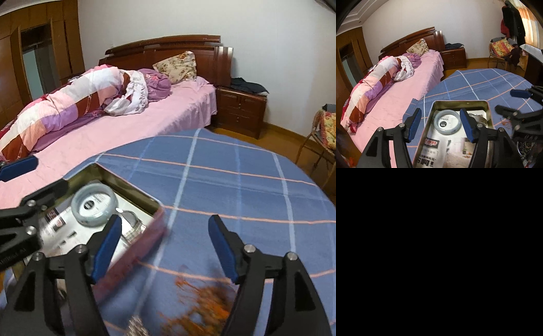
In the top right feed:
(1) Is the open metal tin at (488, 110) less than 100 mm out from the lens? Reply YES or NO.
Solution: NO
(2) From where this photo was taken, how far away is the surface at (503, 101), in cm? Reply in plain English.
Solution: The distance from the camera to the surface at (503, 101) is 20.3 cm.
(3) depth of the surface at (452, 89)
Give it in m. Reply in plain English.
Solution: The distance from the camera to the surface at (452, 89) is 0.303 m.
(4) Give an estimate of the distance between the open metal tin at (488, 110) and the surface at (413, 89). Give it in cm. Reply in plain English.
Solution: The segment joining the open metal tin at (488, 110) and the surface at (413, 89) has a length of 58.6 cm.
